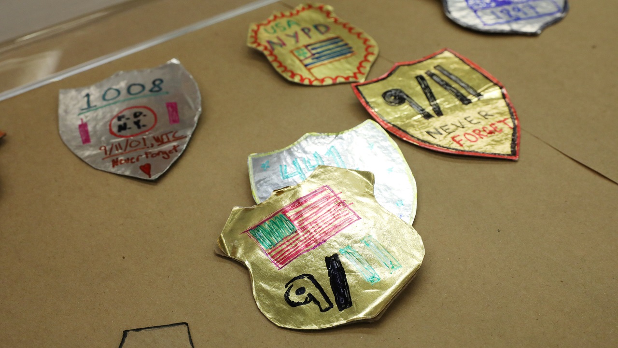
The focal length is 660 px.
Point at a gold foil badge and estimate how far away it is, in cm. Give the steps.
Location: (324, 251)
Endpoints: (220, 247), (424, 255)
Size in pixels = √((424 - 220)² + (255 - 247)²) = 204 px
Actual size ≈ 10.0 cm
Depth = focal length × actual size / size in pixels = 660 × 10.0 / 204 = 32.4 cm
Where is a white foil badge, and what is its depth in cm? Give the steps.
Location: (342, 156)
Endpoints: (248, 158), (412, 173)
Size in pixels = √((412 - 248)² + (173 - 158)²) = 165 px
Actual size ≈ 8.8 cm
Depth = focal length × actual size / size in pixels = 660 × 8.8 / 165 = 35.2 cm
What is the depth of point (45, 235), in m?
0.34
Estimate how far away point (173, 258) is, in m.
0.33
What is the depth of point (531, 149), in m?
0.38
